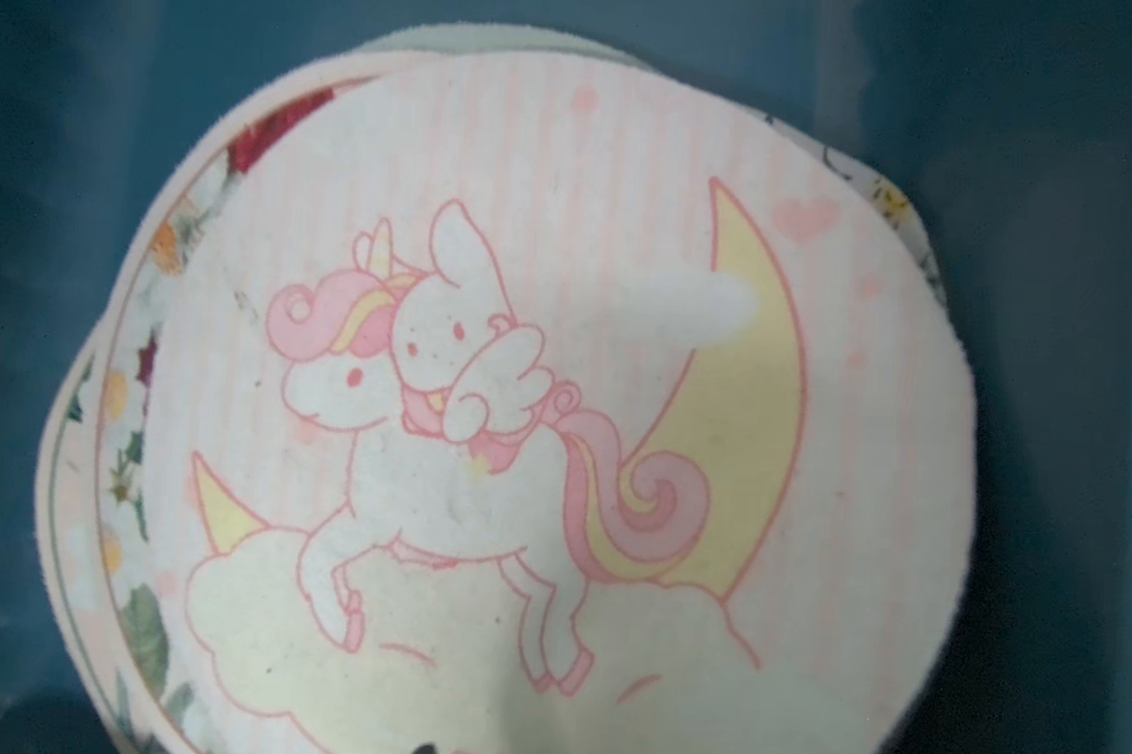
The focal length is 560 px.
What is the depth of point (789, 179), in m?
0.114
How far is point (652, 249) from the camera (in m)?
0.120
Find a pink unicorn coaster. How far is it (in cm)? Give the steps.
Location: (538, 484)
Edge pixels: (114, 291), (920, 688)
Apparent span = √((920 − 114)² + (688 − 291)²) = 898 px
Actual span ≈ 20.6 cm
Distance = focal length × actual span ÷ apparent span = 560 × 20.6 ÷ 898 = 12.8 cm
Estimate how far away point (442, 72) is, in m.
0.134
